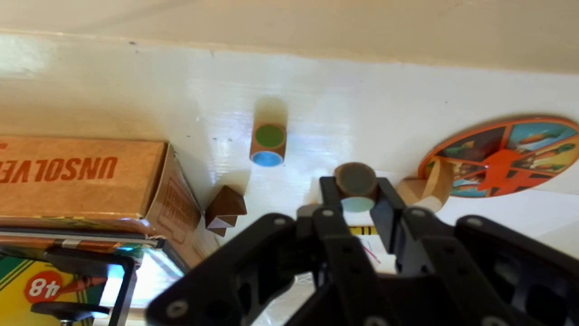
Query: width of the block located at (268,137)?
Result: 0.019 m
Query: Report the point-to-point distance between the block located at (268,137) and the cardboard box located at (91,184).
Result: 0.105 m
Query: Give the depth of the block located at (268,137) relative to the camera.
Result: 0.185 m
